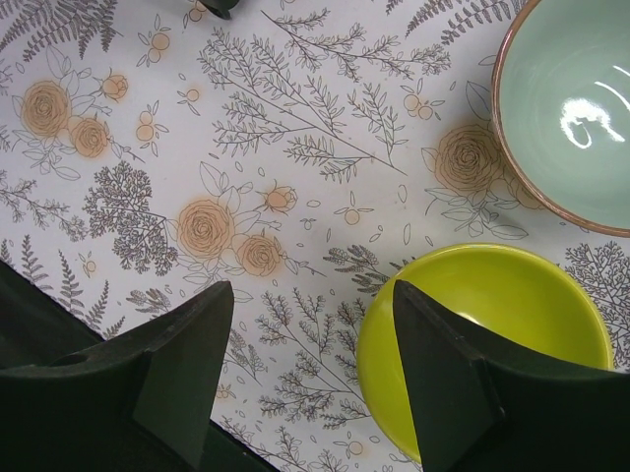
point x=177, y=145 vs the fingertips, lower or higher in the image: higher
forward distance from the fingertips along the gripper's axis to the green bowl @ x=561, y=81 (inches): 4.4
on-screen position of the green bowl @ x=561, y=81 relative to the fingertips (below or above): above
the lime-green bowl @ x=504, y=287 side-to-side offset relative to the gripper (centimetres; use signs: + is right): +10.2
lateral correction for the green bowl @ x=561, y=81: right
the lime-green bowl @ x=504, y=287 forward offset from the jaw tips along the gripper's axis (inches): 1.2
